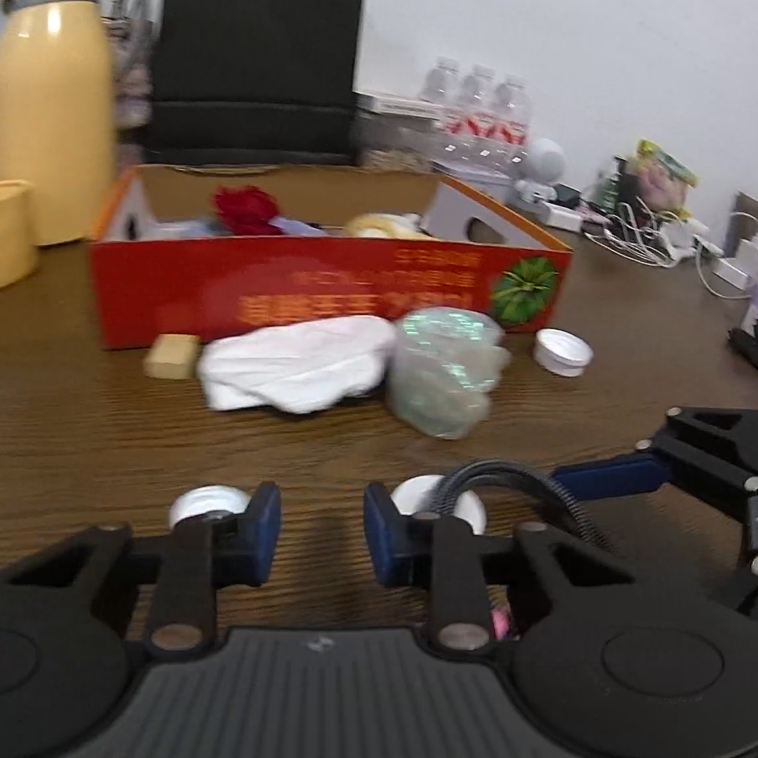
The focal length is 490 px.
Measured side to side, is the small tan block larger than 5 centimeters? Answer yes or no.
no
Camera distance of the small tan block?
26.7 centimeters
